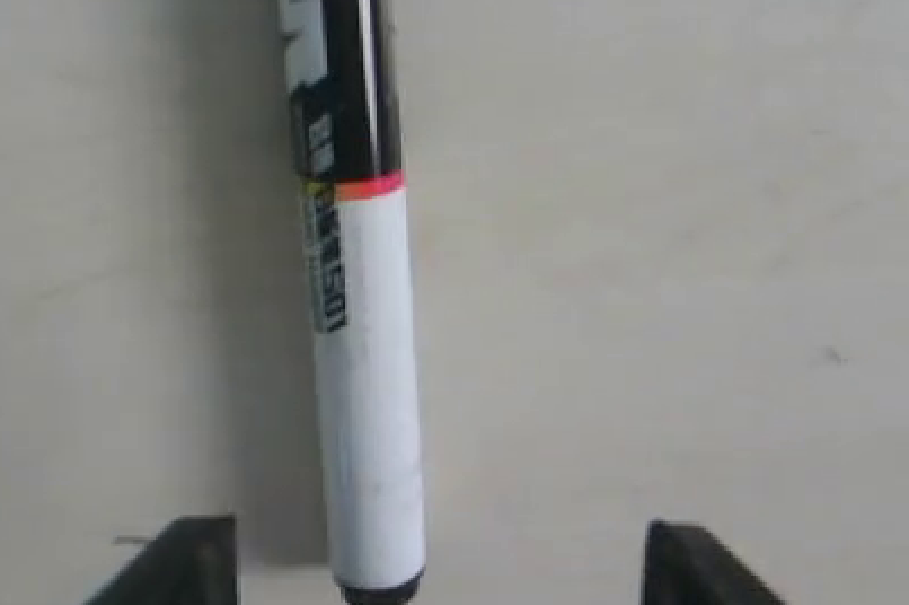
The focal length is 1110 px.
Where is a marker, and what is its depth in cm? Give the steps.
Pixel: (368, 402)
Endpoints: (302, 215), (404, 209)
Size in the image = sqrt((404 - 302)^2 + (215 - 209)^2) = 102 px
True size ≈ 1.4 cm
Depth = focal length * true size / size in the image = 1110 * 1.4 / 102 = 15.2 cm
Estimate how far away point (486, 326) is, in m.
0.171
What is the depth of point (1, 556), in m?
0.176
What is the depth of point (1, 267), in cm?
15.9
